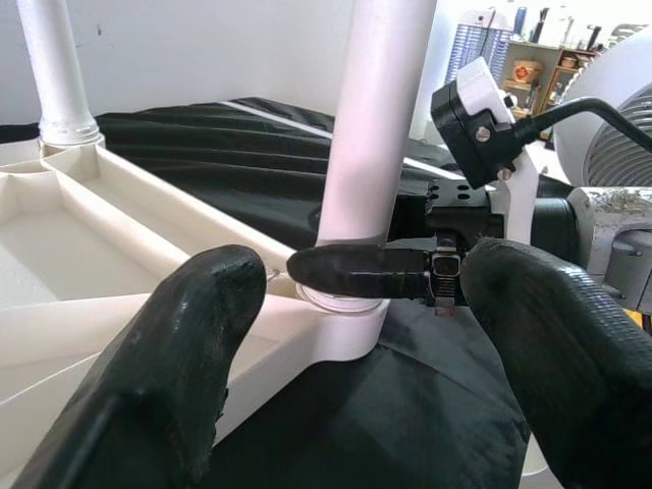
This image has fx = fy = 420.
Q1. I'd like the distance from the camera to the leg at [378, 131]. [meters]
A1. Approximately 0.179 meters.

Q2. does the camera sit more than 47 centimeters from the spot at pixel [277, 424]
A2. Nope.

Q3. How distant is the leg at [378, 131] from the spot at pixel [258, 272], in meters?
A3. It's about 0.106 meters.

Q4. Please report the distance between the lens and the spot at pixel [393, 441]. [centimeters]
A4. I'd say 20.3 centimeters.

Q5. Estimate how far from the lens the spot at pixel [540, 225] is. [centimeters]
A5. About 17.9 centimeters.

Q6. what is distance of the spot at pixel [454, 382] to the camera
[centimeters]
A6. Roughly 24.2 centimeters from the viewpoint.

